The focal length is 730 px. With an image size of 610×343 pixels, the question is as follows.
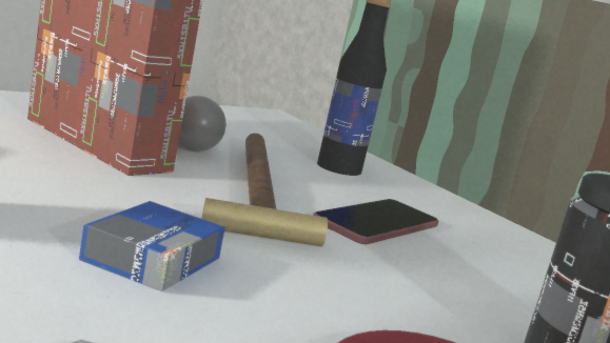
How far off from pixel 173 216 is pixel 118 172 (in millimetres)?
191

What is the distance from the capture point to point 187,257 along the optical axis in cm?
54.2

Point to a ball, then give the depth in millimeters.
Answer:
(201, 124), 852 millimeters

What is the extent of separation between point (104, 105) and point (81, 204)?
0.152 m

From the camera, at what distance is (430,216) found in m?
0.808

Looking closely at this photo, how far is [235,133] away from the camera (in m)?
1.023

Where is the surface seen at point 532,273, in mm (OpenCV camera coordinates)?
(228, 102, 722)

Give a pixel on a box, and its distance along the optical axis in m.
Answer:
[151, 244], 0.526 m

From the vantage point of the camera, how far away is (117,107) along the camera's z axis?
29.67 inches

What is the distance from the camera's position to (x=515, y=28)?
3.362 ft

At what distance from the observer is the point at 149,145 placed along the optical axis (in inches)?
29.75

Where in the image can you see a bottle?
[356,92]

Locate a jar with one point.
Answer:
(608, 286)

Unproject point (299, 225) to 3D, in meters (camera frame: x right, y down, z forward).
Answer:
(-0.005, 0.048, 0.654)

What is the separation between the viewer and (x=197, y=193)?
74.4 centimetres

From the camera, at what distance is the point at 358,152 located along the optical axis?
3.049 ft
